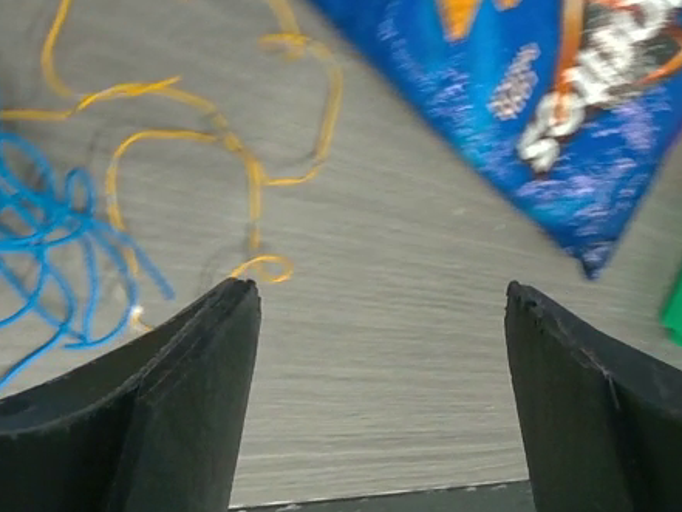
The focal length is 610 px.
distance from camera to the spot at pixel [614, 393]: 8.0 centimetres
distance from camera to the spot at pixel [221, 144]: 24.9 centimetres
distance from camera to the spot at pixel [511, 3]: 26.5 centimetres
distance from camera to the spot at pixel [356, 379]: 32.6 centimetres
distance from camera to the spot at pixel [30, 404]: 8.0 centimetres
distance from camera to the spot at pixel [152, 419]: 8.7 centimetres
